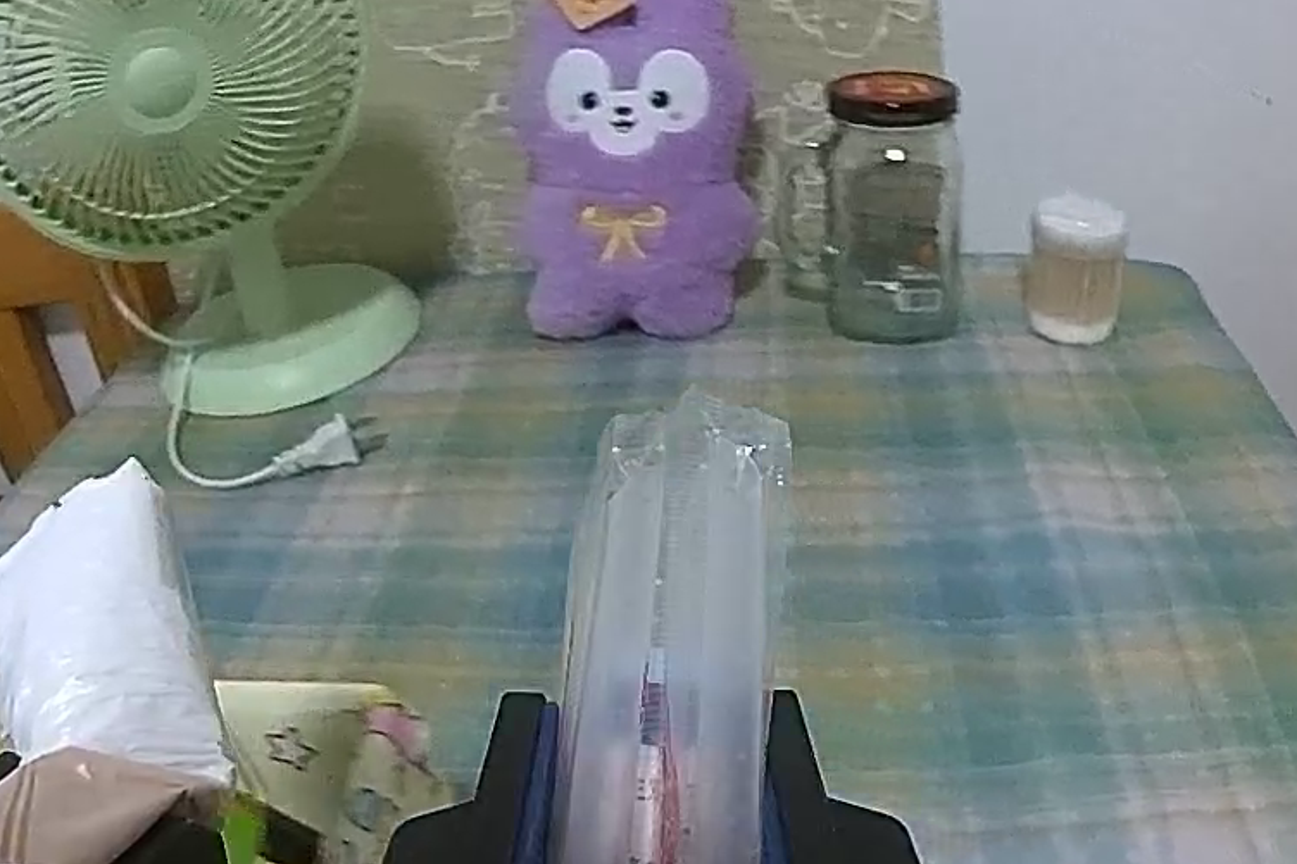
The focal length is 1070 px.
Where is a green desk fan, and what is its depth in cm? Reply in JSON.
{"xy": [157, 38], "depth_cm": 43.2}
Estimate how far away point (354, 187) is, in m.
0.692
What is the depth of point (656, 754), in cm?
10.2
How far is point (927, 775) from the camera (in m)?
0.339
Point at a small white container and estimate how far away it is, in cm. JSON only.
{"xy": [1078, 240], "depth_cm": 53.5}
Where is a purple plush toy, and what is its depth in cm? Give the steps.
Pixel: (628, 109)
Opposite edges: (530, 155), (739, 144)
Apparent size = √((739 − 530)² + (155 − 144)²) = 209 px
Actual size ≈ 11.8 cm
Depth = focal length × actual size ÷ apparent size = 1070 × 11.8 ÷ 209 = 60.4 cm
